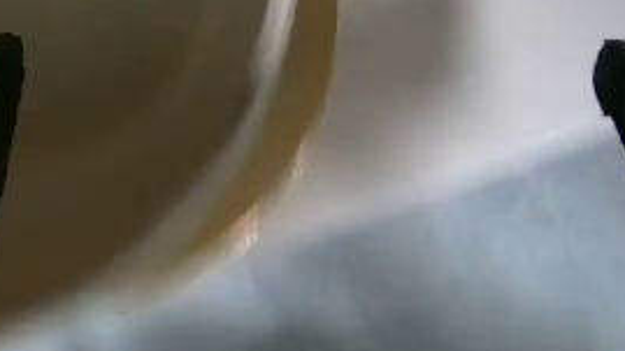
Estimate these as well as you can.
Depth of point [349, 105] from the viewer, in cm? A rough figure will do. roughly 18 cm
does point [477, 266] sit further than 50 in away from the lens no
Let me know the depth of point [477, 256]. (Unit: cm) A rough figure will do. roughly 58 cm
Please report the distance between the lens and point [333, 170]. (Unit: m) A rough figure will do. roughly 0.19 m
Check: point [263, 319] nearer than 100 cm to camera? yes
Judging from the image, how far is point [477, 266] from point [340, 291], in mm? roughly 104 mm
